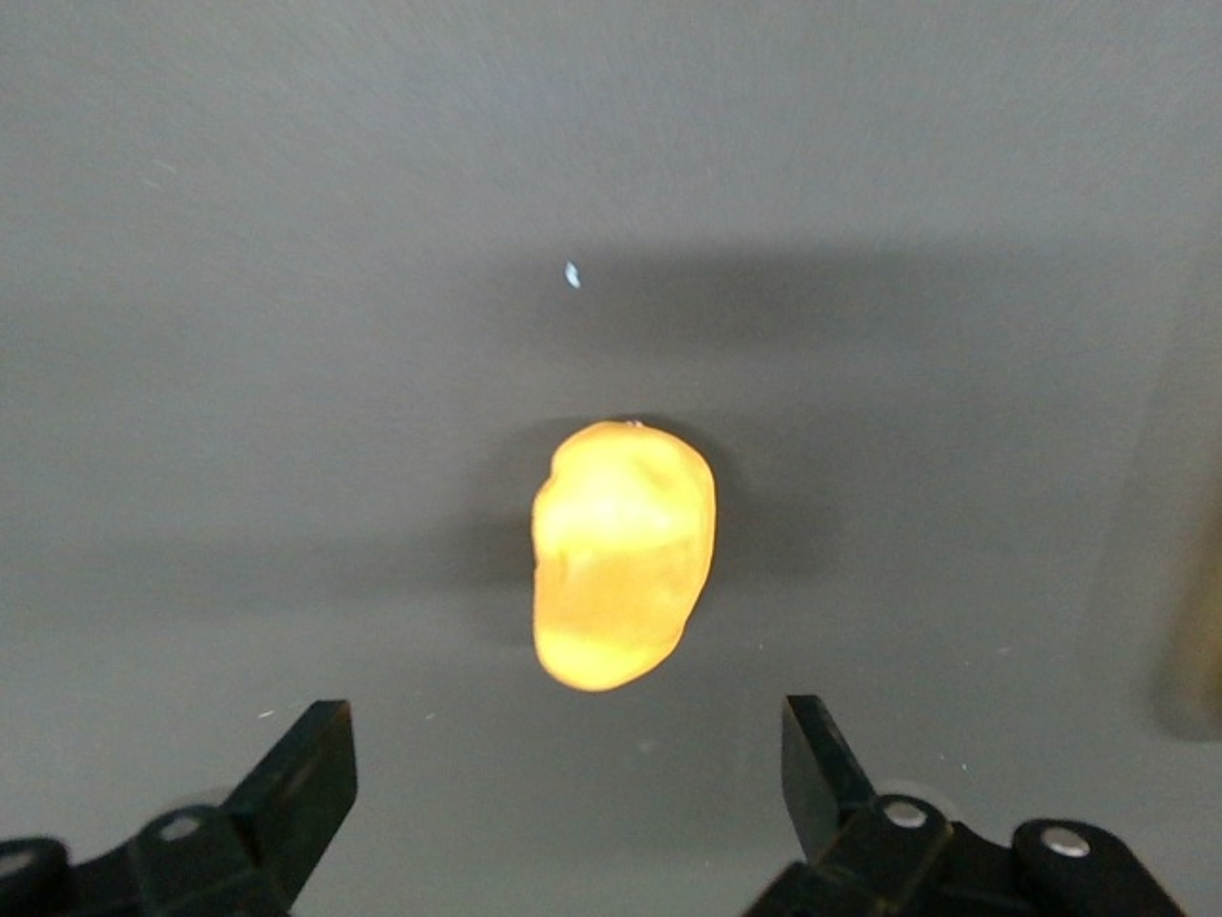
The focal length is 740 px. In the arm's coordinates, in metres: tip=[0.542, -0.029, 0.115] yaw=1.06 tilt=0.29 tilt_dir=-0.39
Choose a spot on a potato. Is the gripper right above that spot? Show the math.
Potato: pixel (623, 554)
Spot straight below the gripper: (574, 594)
Offset right in the picture ≈ 0.015 m
Offset up in the picture ≈ 0.013 m
Picture right, in the arm's axes = (cos(yaw), sin(yaw)) = (cos(1.06), sin(1.06)) = (0.489, 0.872)
Picture up, in the arm's axes = (-sin(yaw), cos(yaw)) = (-0.872, 0.489)
Move = offset right × picture right + offset up × picture up = 0.015 × (0.489, 0.872) + 0.013 × (-0.872, 0.489) = (-0.004, 0.019) m
Goal = tip + move = (0.542, -0.029) + (-0.004, 0.019) = (0.538, -0.010) m
Length of the move = √((-0.004)² + 0.019²) = 0.019 m
Lined up (within 0.02 m)? 0.019 < 0.02, so yes
